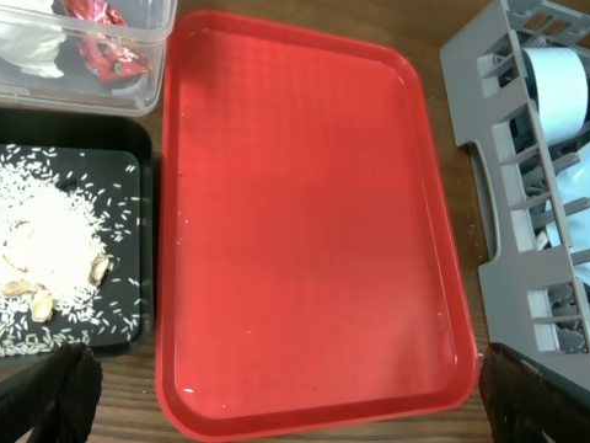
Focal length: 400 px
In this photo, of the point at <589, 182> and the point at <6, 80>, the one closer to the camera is the point at <6, 80>.
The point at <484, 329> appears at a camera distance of 16.6 inches.
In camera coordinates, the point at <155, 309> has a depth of 12.5 inches.
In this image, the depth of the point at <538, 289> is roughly 15.0 inches.
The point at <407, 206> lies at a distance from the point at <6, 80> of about 15.5 inches.
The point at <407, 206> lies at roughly 17.2 inches from the camera.
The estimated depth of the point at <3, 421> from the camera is 2.5 inches.
